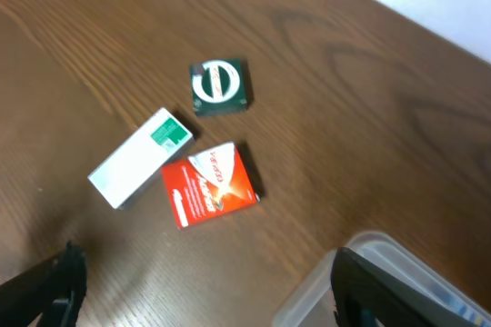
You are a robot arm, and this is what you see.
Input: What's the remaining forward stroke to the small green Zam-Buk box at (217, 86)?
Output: 281 millimetres
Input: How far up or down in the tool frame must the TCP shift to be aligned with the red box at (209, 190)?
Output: Down: 85 millimetres
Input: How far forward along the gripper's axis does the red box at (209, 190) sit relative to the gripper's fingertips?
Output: 199 millimetres
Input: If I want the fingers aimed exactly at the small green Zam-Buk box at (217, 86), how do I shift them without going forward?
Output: Right: 9 millimetres / up: 8 millimetres
